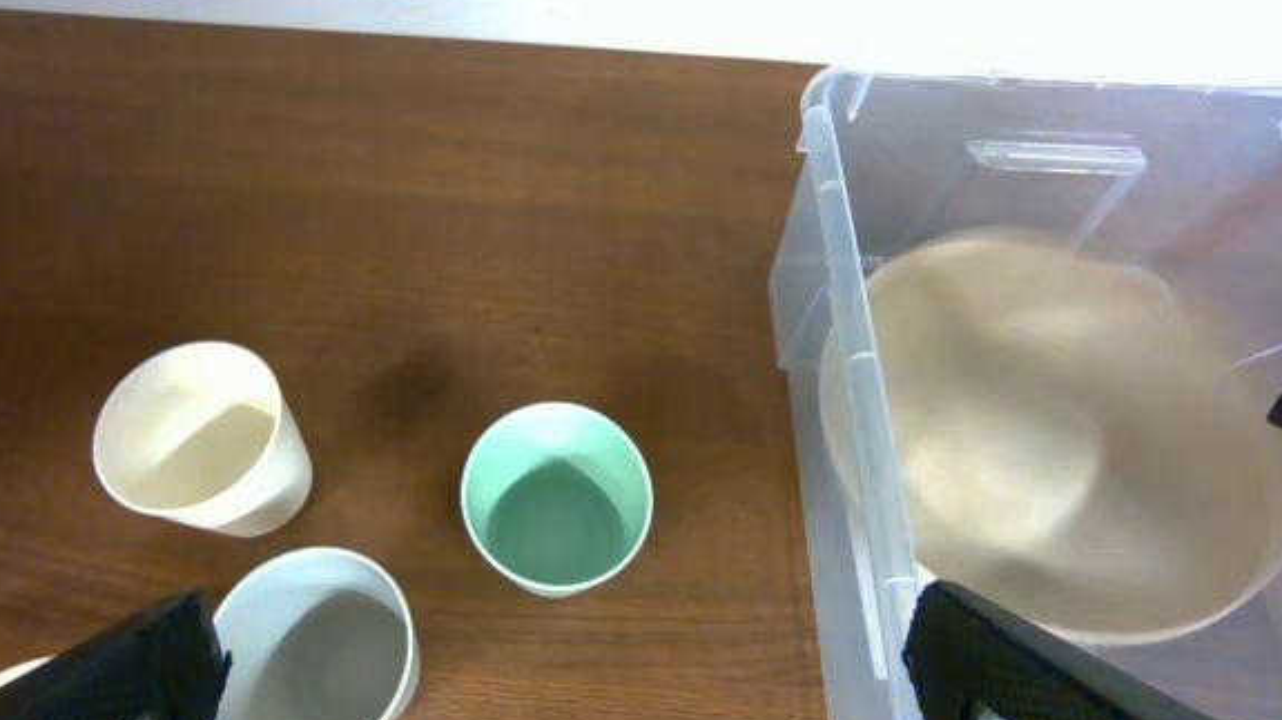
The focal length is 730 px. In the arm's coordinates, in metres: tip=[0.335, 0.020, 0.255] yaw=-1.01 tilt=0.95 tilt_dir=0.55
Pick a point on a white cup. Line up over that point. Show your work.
White cup: pixel (201, 453)
Spot straight below the gripper: (557, 718)
Offset right in the picture ≈ -0.170 m
Offset up in the picture ≈ 0.109 m
Picture right, in the arm's axes = (cos(yaw), sin(yaw)) = (cos(-1.01), sin(-1.01)) = (0.532, -0.847)
Picture up, in the arm's axes = (-sin(yaw), cos(yaw)) = (0.847, 0.532)
Move = offset right × picture right + offset up × picture up = -0.170 × (0.532, -0.847) + 0.109 × (0.847, 0.532) = (0.002, 0.202) m
Target = tip + move = (0.335, 0.020) + (0.002, 0.202) = (0.337, 0.222) m
Length of the move = √(0.002² + 0.202²) = 0.202 m
Lined up before moving (within 0.02 m)? 0.202 ≥ 0.02, so no
